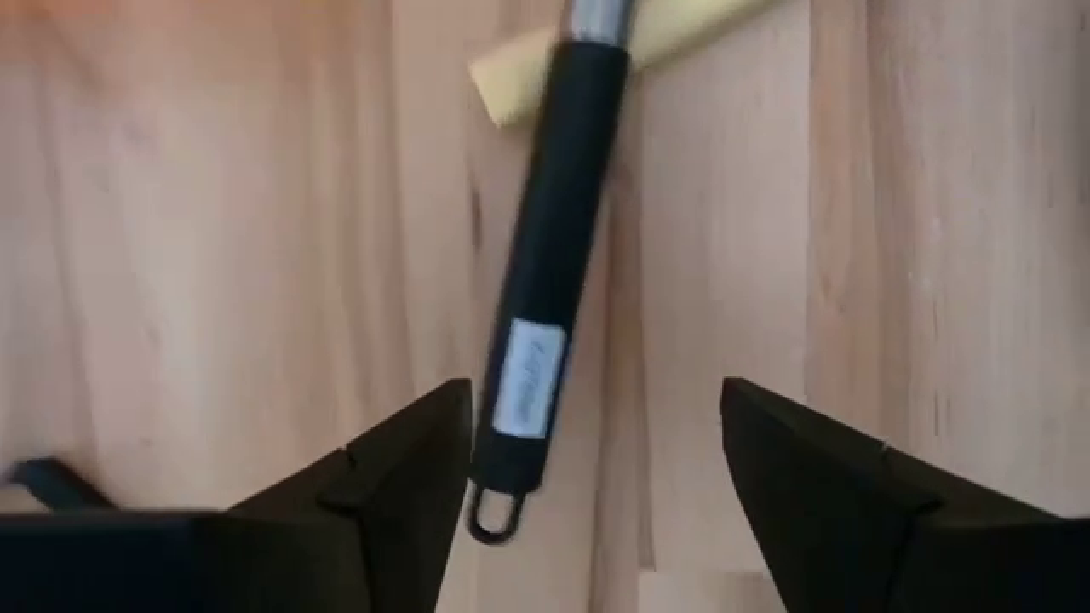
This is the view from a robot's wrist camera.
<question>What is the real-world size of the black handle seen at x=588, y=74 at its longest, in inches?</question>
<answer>Somewhere around 5.1 in.</answer>
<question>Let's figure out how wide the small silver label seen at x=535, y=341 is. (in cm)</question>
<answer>Just about 1.3 cm.</answer>
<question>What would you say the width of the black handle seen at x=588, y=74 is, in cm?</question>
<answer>1.8 cm, roughly.</answer>
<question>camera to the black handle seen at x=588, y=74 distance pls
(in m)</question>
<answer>Close to 0.127 m.</answer>
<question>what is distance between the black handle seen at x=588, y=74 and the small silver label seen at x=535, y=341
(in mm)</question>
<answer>Straight line: 63 mm.</answer>
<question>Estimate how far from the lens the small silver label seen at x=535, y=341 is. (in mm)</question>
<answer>About 130 mm.</answer>
